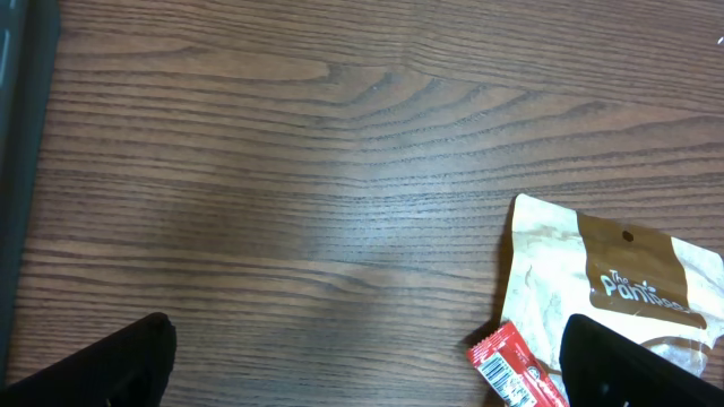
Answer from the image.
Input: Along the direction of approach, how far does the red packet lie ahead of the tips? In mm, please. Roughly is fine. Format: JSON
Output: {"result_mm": 81}
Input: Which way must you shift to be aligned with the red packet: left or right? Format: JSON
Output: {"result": "right"}
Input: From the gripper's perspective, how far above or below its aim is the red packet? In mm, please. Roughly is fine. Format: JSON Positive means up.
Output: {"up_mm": -100}
